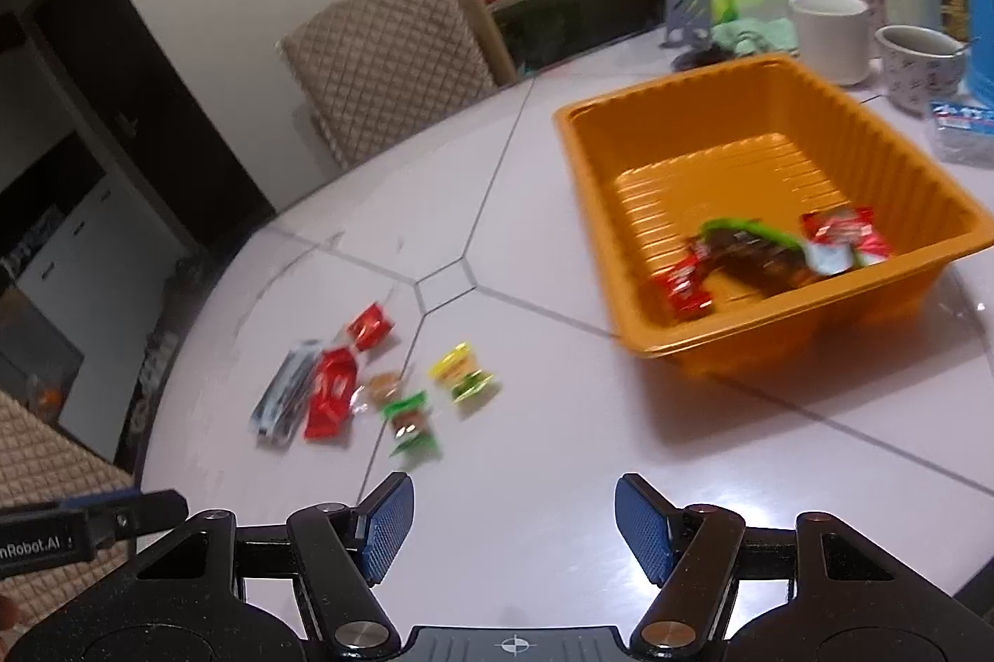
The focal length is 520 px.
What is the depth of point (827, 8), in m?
0.382
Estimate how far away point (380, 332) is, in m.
0.380
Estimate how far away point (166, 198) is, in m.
2.594
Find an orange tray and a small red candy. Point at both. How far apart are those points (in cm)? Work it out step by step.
Orange tray: pixel (754, 138), depth ~ 38.9 cm
Small red candy: pixel (334, 377), depth ~ 34.9 cm
Gap across the image ~ 38.9 cm
Depth gap = 38.9 - 34.9 = 4.0 cm
Straight-line distance = sqrt(gap across the image**2 + depth gap**2) = sqrt(38.9**2 + 4.0**2) = 39.1 cm
